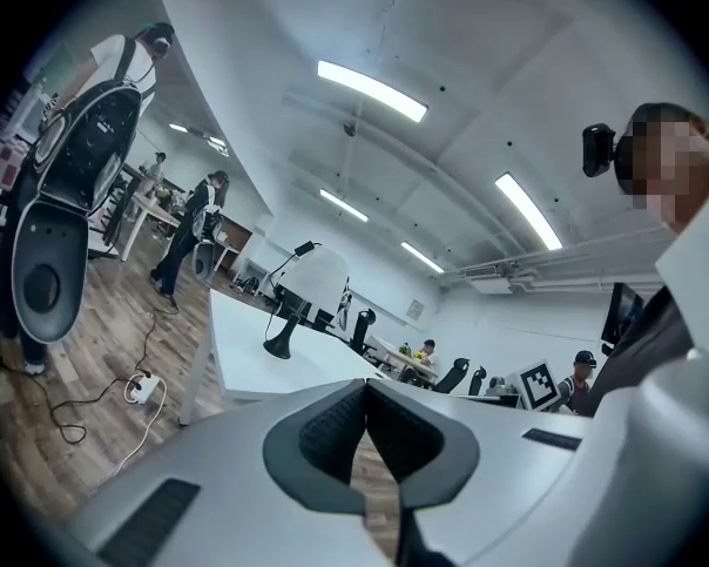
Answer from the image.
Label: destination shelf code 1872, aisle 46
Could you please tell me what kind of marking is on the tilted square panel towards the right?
It has a blocky black-and-white pattern, like a square printed code.
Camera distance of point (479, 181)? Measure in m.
2.24
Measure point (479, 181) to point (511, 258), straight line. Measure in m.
1.41
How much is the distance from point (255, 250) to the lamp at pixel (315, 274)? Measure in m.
5.17
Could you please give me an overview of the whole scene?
This is a wide, fisheye-style view of a bright indoor workspace with white walls and long ceiling lights. A dark gripper is in the foreground, with white tables beyond it. Several people are around the room, including some wearing bulky gear and one close by on the right whose face is blurred.
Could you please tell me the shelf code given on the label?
Shelf code 1872
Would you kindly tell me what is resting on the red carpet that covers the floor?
The floor isn't covered in red carpet; it has a brownish wood-plank look, with cords and a white power adapter or strip lying on it.
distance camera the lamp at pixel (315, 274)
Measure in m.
0.51
